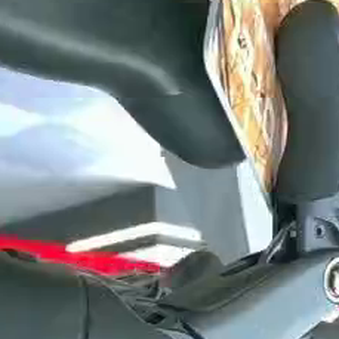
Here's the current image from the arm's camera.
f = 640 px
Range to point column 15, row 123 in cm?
264 centimeters.
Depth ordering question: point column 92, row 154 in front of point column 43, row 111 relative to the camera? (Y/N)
N.
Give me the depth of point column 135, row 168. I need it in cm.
320 centimeters.
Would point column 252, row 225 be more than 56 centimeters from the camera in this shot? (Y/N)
Y.
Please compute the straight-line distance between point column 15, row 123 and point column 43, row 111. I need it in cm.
15 centimeters.
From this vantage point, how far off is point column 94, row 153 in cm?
298 centimeters.
